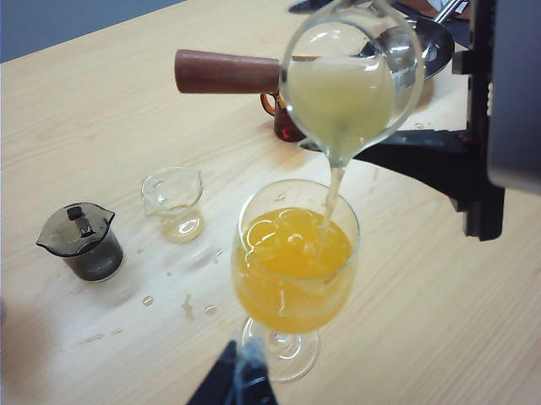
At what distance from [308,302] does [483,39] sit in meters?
0.15

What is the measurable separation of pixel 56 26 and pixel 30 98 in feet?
0.50

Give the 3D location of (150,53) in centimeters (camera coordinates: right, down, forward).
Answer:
(-20.5, -24.3, 62.4)

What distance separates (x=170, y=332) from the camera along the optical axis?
1.192 ft

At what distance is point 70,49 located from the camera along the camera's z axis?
2.036 feet

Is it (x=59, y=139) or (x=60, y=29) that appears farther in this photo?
(x=60, y=29)

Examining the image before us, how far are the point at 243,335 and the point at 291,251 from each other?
0.580 ft

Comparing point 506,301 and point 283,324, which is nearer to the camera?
point 283,324

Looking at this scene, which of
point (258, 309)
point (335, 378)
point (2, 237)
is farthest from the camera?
point (2, 237)

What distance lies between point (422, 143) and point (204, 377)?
0.28m

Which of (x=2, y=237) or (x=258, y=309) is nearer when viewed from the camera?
(x=258, y=309)

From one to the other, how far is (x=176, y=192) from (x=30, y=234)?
0.16 metres

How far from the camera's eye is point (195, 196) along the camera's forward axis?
459 mm

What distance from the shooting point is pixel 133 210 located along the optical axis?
1.453ft

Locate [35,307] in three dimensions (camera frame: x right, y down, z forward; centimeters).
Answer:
(-23.3, 10.1, 37.2)

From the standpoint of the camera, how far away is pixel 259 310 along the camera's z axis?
21.3 cm

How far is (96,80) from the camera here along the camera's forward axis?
1.896ft

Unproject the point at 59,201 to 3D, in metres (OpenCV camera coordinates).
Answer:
(-0.252, -0.003, 0.446)

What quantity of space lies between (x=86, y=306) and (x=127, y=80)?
1.166 ft

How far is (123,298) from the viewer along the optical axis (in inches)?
15.01

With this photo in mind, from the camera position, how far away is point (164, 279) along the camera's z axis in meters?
0.39

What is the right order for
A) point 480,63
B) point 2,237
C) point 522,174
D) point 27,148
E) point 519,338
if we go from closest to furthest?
point 522,174, point 480,63, point 519,338, point 2,237, point 27,148

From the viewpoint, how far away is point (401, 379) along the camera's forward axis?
1.145ft
